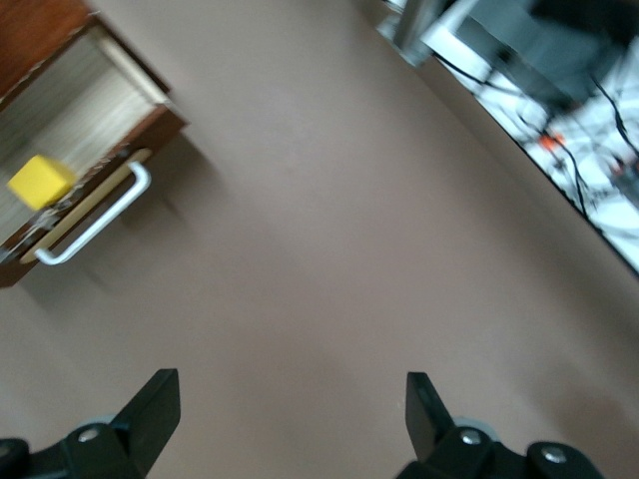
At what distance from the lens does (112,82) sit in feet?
1.638

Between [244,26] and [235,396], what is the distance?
600 millimetres

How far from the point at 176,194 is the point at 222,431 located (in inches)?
15.46

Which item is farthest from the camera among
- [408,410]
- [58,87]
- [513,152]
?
[513,152]

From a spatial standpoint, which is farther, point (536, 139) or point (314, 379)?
point (314, 379)

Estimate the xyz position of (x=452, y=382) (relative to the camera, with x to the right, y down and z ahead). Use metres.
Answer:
(0.211, 0.229, 0.621)

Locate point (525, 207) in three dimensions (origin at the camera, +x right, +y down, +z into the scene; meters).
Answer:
(0.328, -0.055, 0.619)

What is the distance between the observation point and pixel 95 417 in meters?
0.624

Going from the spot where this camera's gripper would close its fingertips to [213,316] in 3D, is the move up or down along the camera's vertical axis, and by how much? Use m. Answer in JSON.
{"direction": "down", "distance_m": 0.063}

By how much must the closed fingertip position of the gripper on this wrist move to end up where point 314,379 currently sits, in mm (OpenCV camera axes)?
(-2, 164, 459)

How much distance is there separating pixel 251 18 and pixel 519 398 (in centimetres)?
75.5

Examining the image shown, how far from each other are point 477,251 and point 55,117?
636 millimetres

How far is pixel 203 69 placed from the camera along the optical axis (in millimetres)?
621

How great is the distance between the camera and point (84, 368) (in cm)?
62.4

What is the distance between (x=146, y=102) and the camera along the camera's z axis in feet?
1.642

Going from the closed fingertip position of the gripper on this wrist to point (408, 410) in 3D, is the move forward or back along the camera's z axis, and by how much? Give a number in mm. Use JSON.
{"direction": "back", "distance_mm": 21}

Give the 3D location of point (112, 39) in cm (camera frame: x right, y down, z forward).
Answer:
(-25.2, -24.3, 46.0)

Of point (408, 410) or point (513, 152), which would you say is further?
point (513, 152)

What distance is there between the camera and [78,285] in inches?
24.55

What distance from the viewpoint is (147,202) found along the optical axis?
2.042 ft

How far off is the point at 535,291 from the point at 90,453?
2.167 ft

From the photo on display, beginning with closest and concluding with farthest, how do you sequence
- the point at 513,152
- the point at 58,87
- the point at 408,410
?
1. the point at 408,410
2. the point at 58,87
3. the point at 513,152

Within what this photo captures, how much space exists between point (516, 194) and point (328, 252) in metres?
0.317

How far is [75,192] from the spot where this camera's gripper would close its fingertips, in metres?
0.405

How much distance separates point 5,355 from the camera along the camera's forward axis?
0.624 metres

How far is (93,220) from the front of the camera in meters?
0.520

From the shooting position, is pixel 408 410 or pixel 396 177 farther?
pixel 396 177
